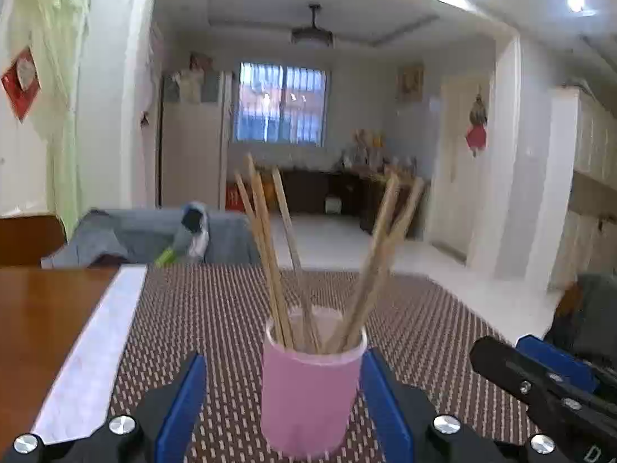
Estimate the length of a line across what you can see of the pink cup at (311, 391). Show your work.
Real size ≈ 7.3 cm
Opposite edges: (262, 385), (355, 397)
Size in pixels = √((355 - 262)² + (397 - 385)²) = 94 px
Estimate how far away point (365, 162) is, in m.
4.451
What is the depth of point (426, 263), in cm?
298.6
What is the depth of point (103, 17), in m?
1.517
